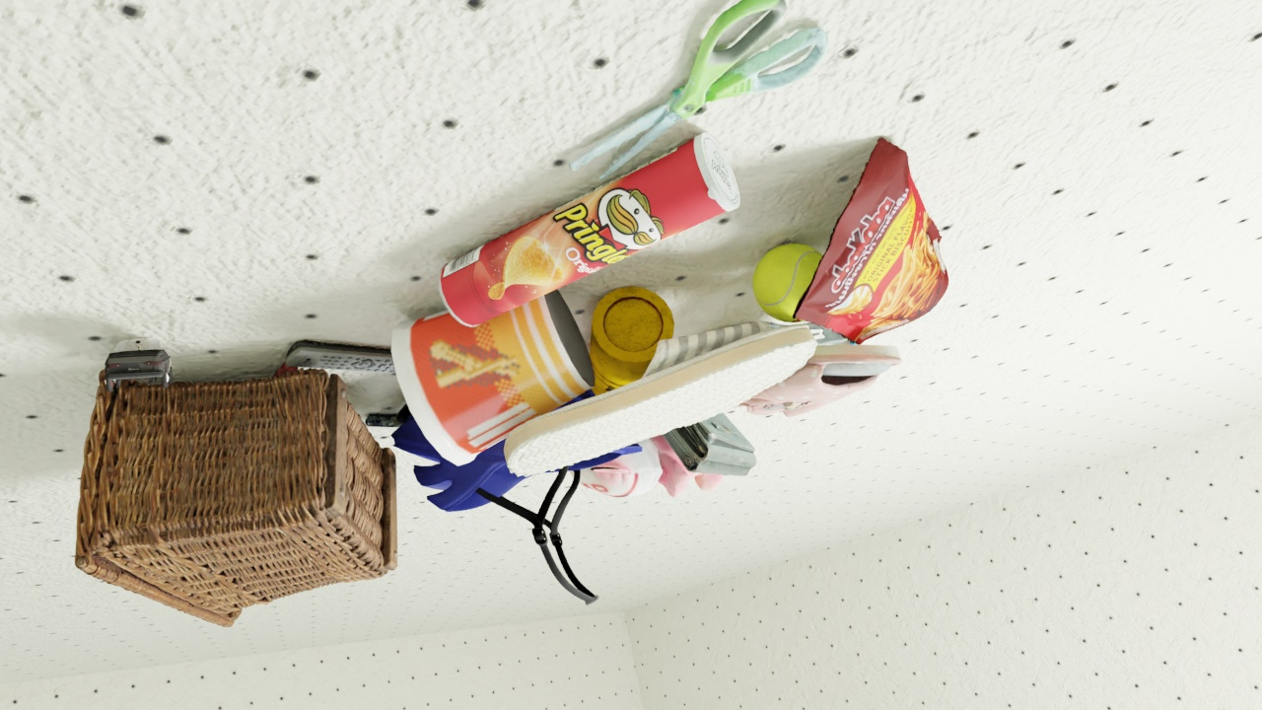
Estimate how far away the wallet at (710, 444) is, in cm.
108.4
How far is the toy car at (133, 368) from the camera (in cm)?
65.7
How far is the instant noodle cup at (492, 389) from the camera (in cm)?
71.8
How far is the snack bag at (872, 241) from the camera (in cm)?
71.1
